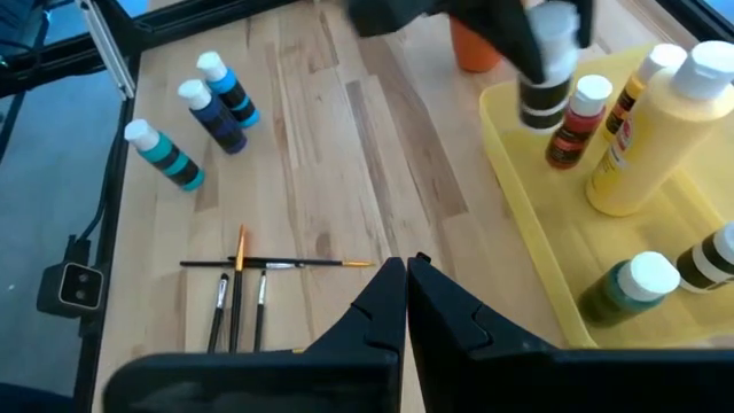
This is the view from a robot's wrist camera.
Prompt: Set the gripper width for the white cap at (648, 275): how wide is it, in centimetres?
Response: approx. 3.1 cm

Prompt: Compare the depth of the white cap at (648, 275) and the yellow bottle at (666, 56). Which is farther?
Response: the yellow bottle

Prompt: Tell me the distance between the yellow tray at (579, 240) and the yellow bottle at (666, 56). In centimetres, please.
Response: approx. 16.6 cm

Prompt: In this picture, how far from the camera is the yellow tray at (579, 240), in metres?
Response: approx. 0.343 m

